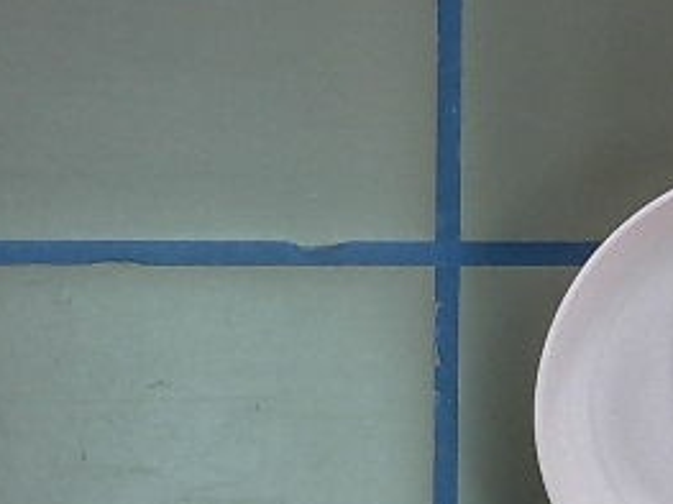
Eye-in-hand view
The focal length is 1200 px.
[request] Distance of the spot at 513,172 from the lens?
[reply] 474 mm
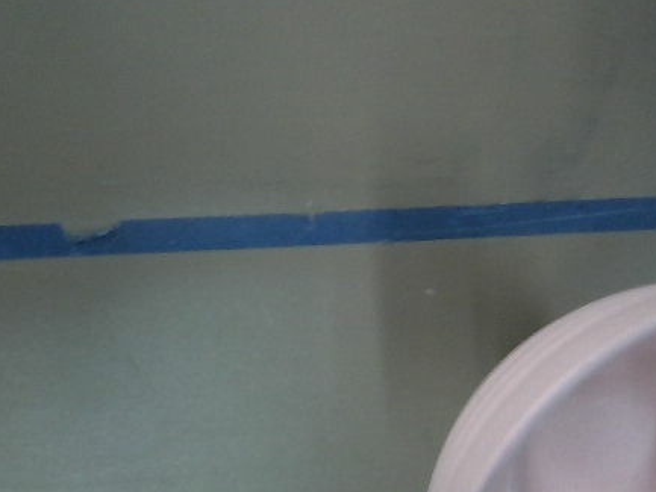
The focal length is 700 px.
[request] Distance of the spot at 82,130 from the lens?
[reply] 202 mm
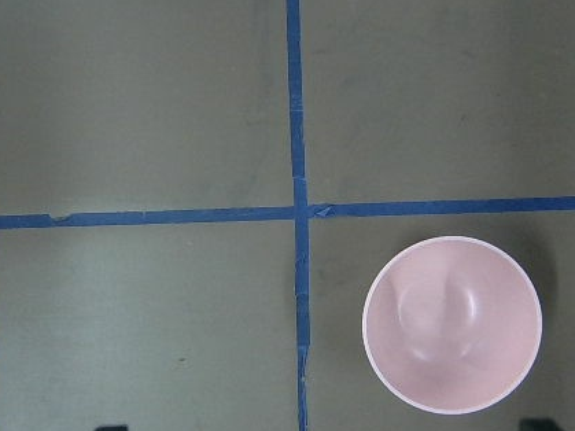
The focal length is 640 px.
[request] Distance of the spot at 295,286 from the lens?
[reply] 477 mm
